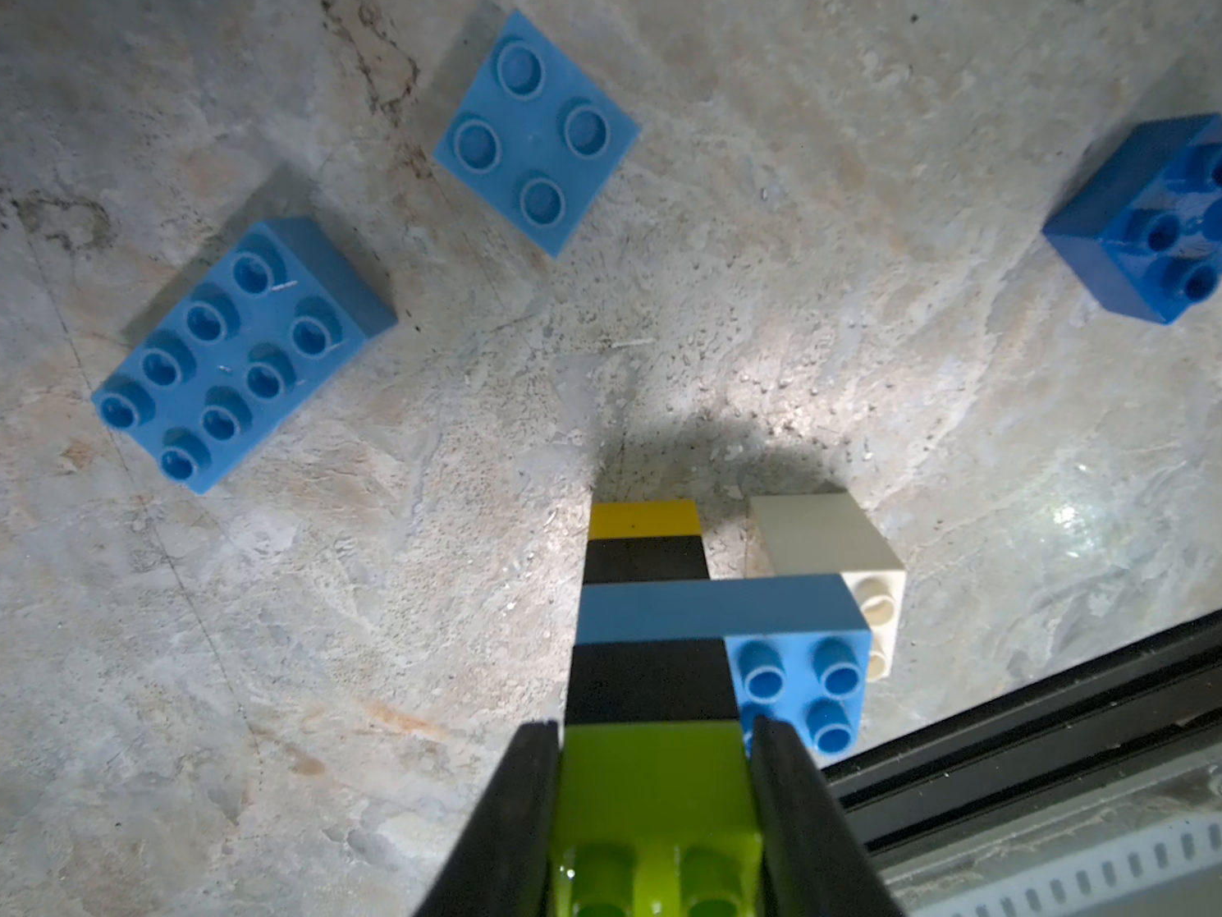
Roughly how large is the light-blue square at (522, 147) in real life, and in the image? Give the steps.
True size ≈ 2.9 cm
Opposite edges: (482, 197), (584, 75)
Size in pixels = √((584 − 482)² + (197 − 75)²) = 159 px
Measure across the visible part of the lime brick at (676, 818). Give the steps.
True size ≈ 2.6 cm
Opposite edges: (554, 818), (757, 818)
Size in pixels = 757 − 554 = 203 px
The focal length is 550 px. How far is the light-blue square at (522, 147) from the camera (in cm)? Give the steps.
Depth = focal length × true size / size in pixels = 550 × 2.9 / 159 = 10.0 cm
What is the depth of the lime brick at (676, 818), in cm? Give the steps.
Depth = focal length × true size / size in pixels = 550 × 2.6 / 203 = 7.0 cm
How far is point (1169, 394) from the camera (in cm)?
15.2
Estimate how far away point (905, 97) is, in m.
0.122
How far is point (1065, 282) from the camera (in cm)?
13.9
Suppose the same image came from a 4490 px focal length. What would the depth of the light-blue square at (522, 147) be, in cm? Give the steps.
Depth = focal length × true size / size in pixels = 4490 × 2.9 / 159 = 81.9 cm
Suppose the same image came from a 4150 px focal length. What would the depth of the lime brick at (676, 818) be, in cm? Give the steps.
Depth = focal length × true size / size in pixels = 4150 × 2.6 / 203 = 53.2 cm
